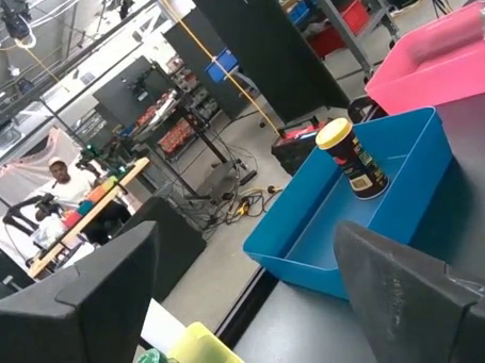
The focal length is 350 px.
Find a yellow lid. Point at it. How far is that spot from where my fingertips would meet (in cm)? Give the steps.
Where the fingertips would meet: pixel (248, 235), depth ~ 11.0 cm
Yellow lid: pixel (335, 130), depth ~ 45.0 cm
Forward = object depth - fingertip depth = 45.0 - 11.0 = 34.0 cm
Right of the fingertips ~ 14.5 cm
Down from the fingertips ~ -7.7 cm
Distance = sqrt(forward**2 + right**2 + down**2) = sqrt(34.0**2 + 14.5**2 + (-7.7)**2) = 37.8 cm
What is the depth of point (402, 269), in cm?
7.3
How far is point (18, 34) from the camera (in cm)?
356.6
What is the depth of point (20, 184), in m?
3.79
